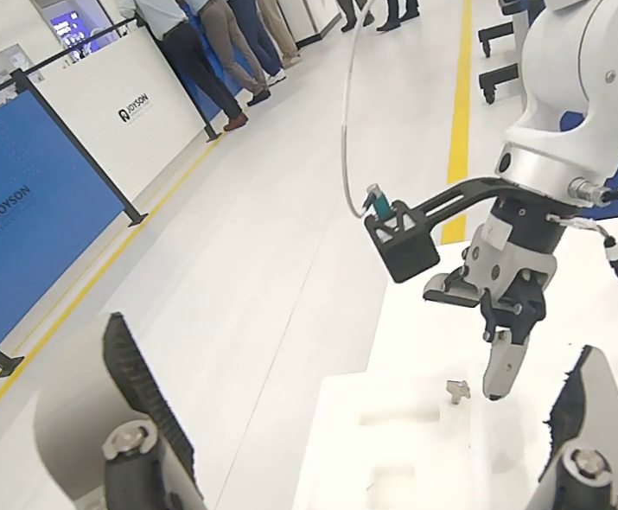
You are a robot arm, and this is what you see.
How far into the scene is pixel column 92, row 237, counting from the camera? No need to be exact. 3.1 m
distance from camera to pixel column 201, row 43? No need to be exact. 4.1 m
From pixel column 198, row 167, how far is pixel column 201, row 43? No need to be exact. 1.1 m
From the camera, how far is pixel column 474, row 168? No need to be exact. 2.0 m
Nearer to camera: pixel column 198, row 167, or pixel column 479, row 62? pixel column 479, row 62
